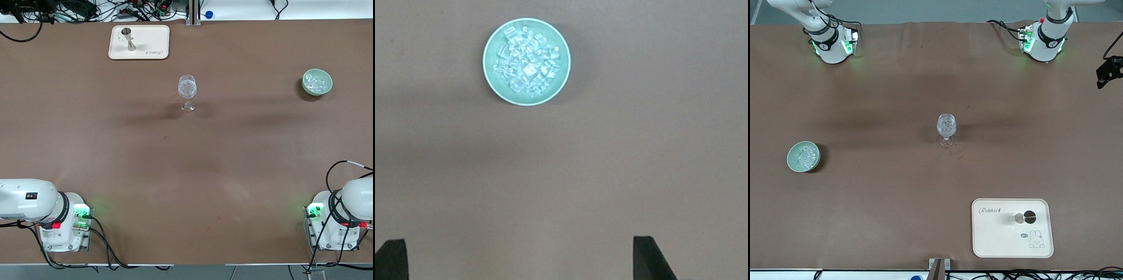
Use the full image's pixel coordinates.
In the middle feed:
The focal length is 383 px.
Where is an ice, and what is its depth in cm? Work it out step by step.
Pixel: (526, 59)
Edge pixels: (496, 49), (557, 74)
Size in pixels = √((557 − 496)² + (74 − 49)²) = 66 px
True size ≈ 10.3 cm
Depth = focal length × true size ÷ size in pixels = 383 × 10.3 ÷ 66 = 59.8 cm
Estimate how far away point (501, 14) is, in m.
0.621
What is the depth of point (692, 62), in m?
0.645
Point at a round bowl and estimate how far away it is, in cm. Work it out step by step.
Pixel: (495, 74)
Edge pixels: (483, 62), (570, 62)
Size in pixels = 570 − 483 = 87 px
True size ≈ 13.6 cm
Depth = focal length × true size ÷ size in pixels = 383 × 13.6 ÷ 87 = 59.9 cm
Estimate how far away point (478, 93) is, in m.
0.643
